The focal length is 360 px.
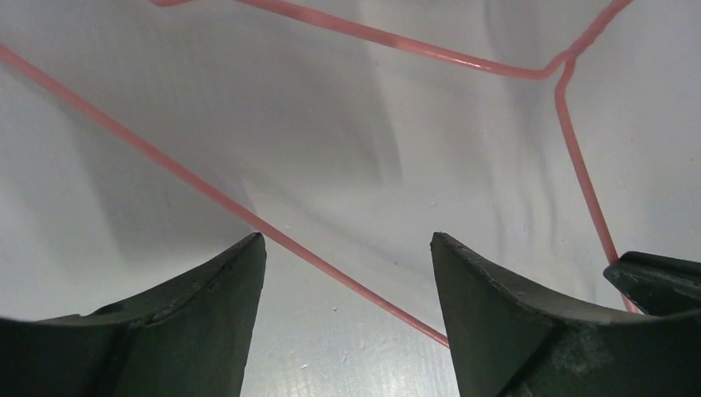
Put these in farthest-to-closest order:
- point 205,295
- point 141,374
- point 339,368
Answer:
1. point 339,368
2. point 205,295
3. point 141,374

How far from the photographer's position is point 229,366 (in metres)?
0.107

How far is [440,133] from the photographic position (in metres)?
0.176

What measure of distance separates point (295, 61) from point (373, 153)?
0.052 metres

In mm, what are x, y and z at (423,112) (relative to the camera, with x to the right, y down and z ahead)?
(34, -42, 171)

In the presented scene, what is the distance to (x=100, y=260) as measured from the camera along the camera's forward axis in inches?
5.28

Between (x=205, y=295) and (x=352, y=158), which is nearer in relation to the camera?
(x=205, y=295)

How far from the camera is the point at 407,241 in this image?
0.180m

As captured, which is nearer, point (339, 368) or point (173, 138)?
point (173, 138)

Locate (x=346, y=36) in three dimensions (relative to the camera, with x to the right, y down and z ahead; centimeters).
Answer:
(-0.2, -7.0, 15.3)

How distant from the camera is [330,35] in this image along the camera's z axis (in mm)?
150

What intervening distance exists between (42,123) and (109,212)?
36 mm

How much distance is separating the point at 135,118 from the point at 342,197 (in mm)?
88

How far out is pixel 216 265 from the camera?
0.107 metres

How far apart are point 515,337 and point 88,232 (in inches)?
5.74

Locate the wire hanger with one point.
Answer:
(165, 160)

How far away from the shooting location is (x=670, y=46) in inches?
8.78

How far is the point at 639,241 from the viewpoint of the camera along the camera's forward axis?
0.245m
